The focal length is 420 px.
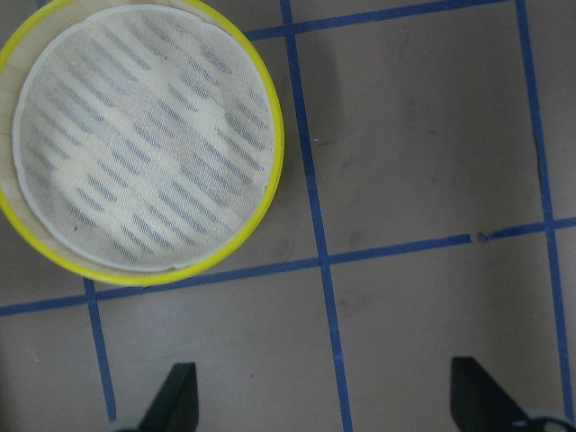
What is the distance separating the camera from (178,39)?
0.330 m

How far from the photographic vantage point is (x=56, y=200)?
1.092ft

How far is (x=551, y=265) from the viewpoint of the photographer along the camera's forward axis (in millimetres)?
437

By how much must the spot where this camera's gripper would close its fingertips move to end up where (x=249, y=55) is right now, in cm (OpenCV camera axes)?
(-4.2, -17.3, 13.9)

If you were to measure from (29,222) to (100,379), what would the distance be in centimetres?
21.2

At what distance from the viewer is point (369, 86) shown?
42.4 centimetres

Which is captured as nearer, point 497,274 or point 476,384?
point 476,384

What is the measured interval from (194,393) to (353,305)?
0.311 meters

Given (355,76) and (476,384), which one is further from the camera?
(355,76)

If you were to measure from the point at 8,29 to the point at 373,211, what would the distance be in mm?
413

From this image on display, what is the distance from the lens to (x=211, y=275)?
0.433 metres

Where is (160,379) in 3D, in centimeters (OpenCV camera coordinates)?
(-14.0, 17.5, 43.8)

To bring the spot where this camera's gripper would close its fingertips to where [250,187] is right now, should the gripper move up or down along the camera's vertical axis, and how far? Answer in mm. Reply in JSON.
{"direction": "up", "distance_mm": 81}

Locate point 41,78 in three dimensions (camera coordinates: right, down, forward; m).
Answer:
(-0.197, -0.105, 0.324)

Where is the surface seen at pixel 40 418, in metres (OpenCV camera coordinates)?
(-0.269, 0.218, 0.439)

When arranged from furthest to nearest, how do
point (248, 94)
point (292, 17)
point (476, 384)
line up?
1. point (292, 17)
2. point (248, 94)
3. point (476, 384)

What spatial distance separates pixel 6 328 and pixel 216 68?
35.1cm

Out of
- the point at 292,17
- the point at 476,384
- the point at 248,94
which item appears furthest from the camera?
the point at 292,17

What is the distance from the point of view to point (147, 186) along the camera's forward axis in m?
0.338

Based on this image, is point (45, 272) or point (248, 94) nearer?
point (248, 94)

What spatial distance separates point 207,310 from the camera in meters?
0.435

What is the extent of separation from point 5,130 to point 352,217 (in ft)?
1.023

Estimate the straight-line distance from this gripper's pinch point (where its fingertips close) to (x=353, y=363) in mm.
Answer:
301

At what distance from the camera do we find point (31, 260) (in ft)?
1.411

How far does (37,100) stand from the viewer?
1.073 ft

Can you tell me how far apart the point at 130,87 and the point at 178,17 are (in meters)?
0.067

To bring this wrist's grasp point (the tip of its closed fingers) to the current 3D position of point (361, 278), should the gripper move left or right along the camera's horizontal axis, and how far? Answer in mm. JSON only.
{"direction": "right", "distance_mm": 60}
